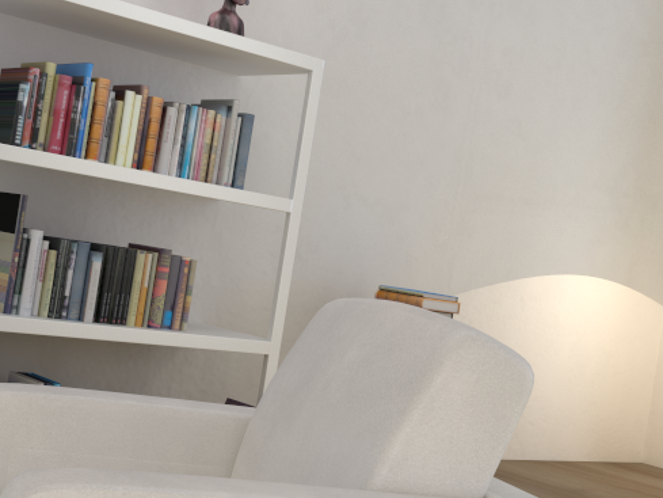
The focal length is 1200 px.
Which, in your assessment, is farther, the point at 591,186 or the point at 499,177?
the point at 591,186

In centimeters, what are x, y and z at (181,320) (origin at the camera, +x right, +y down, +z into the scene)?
(-47, 22, 372)

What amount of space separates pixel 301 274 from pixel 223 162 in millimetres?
872

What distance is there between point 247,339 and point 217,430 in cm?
137

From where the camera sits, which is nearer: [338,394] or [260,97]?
[338,394]

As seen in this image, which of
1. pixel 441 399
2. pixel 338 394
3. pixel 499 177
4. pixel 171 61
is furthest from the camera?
pixel 499 177

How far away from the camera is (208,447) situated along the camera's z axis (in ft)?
8.01

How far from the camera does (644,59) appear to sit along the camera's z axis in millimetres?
5808

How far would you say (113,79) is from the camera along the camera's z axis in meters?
3.92

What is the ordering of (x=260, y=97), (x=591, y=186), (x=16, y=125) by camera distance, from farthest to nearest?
(x=591, y=186) → (x=260, y=97) → (x=16, y=125)

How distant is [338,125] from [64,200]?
3.93ft

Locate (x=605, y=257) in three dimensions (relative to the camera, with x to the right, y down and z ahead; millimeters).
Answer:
(1282, 38, 5754)

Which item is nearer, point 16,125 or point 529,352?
point 16,125

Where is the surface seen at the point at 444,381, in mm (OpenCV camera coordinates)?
(177, 210, 1918)

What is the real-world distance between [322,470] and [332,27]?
2.77 meters

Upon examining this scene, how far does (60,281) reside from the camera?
342 centimetres

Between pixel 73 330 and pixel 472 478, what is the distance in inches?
68.9

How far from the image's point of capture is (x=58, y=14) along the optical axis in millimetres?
3514

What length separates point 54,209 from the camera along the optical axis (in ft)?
12.6

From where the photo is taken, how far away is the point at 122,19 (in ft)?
11.3

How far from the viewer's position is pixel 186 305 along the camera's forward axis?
372cm

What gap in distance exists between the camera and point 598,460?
19.3 feet

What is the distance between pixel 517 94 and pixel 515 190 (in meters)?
0.41
